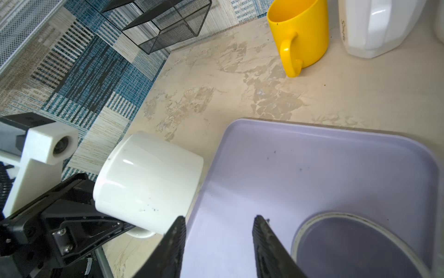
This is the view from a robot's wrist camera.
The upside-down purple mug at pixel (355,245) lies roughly 168 mm from the fingertips.
